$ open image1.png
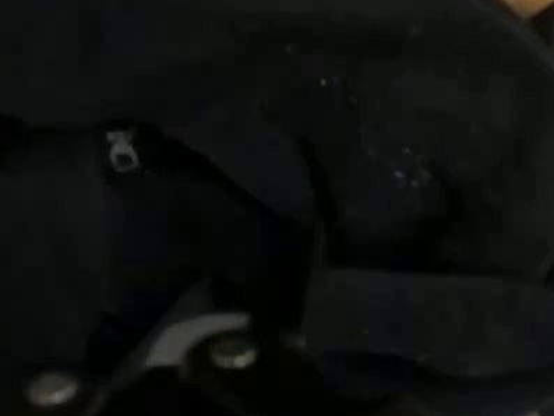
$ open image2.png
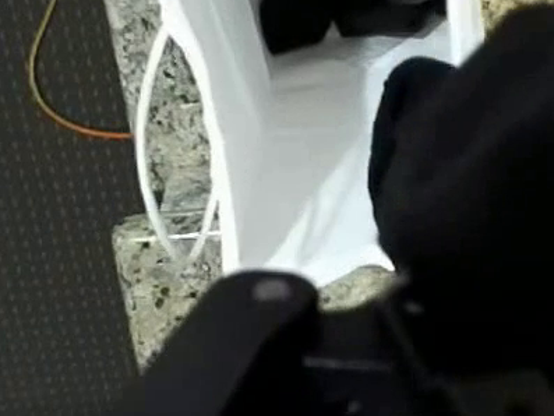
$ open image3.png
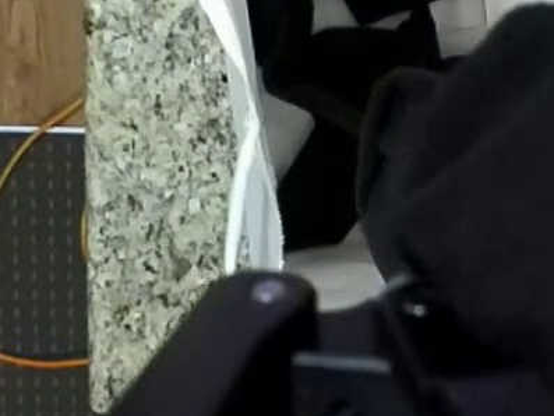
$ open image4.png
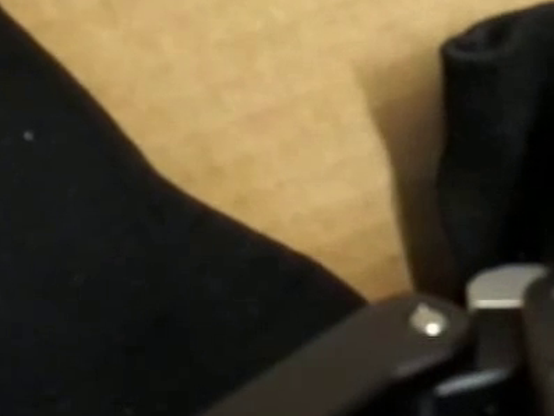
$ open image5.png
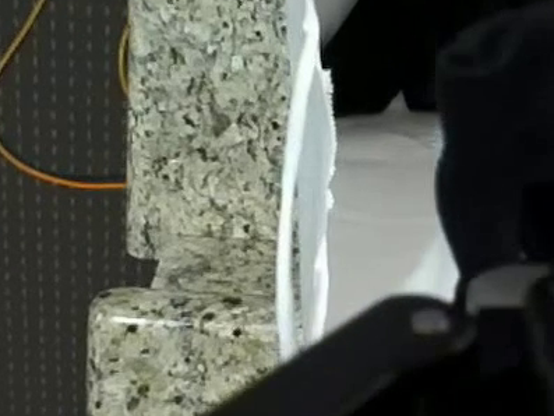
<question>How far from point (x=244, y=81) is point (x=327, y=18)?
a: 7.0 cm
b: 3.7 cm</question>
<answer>a</answer>
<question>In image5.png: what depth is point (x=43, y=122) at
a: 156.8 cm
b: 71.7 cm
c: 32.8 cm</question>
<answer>a</answer>
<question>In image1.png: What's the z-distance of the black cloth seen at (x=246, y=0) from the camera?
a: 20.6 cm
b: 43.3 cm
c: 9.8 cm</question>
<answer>a</answer>
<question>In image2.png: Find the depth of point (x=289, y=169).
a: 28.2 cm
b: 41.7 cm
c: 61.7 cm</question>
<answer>c</answer>
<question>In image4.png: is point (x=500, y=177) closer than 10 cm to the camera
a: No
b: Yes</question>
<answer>a</answer>
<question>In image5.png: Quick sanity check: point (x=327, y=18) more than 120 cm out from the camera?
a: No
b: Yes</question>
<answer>a</answer>
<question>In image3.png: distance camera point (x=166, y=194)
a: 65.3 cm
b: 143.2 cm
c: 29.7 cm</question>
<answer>a</answer>
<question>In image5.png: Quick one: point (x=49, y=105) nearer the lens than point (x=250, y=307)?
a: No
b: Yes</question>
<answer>a</answer>
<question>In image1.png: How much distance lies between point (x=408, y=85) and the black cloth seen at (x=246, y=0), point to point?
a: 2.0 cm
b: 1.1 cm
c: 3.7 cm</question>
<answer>c</answer>
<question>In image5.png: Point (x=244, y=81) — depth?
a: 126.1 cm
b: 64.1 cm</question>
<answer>b</answer>
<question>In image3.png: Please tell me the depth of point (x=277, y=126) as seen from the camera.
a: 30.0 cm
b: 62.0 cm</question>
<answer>b</answer>
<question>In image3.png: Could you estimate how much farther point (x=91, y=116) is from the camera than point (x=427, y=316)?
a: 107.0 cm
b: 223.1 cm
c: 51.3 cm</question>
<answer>c</answer>
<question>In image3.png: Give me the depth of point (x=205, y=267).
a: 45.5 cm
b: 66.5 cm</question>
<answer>b</answer>
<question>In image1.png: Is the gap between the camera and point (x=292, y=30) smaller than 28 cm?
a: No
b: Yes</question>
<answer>b</answer>
